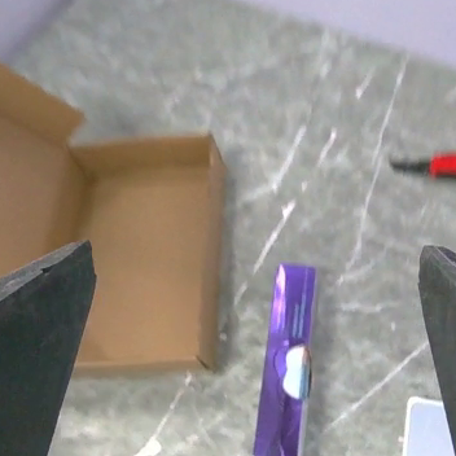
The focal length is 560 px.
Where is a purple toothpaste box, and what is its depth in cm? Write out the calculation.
Position in the image: (285, 381)
Edge pixels: (265, 361), (310, 367)
Size in the image = √((310 − 265)² + (367 − 361)²) = 45 px
Actual size ≈ 4.3 cm
Depth = focal length × actual size ÷ size in the image = 560 × 4.3 ÷ 45 = 53.5 cm
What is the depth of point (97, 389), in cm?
58.5
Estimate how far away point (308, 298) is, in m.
0.558
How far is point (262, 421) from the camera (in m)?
0.503
